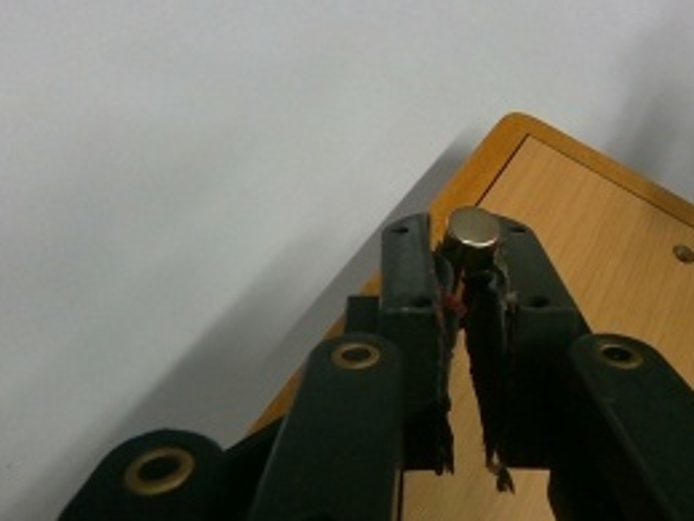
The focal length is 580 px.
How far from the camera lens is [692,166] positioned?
0.680ft

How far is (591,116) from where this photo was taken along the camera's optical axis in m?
0.205

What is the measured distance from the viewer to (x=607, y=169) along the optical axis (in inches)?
6.14

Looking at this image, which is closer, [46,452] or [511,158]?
[46,452]

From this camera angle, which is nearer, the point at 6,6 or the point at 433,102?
the point at 6,6

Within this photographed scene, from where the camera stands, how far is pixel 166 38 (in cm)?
16.7

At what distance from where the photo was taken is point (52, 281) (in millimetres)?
126

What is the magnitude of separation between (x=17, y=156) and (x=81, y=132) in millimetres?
15

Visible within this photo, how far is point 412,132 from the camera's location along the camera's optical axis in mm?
175

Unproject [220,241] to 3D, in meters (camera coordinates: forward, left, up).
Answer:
(0.141, 0.030, 0.005)

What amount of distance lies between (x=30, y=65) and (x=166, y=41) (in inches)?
1.38

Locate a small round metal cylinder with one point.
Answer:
[473, 231]

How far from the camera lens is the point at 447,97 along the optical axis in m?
0.188

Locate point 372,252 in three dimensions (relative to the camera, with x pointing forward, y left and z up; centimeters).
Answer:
(15.0, -0.7, 0.2)

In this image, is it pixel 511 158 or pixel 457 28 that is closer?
pixel 511 158

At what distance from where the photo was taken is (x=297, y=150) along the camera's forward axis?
16.0cm

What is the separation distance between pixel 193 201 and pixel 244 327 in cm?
3.4

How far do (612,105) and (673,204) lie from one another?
75 mm
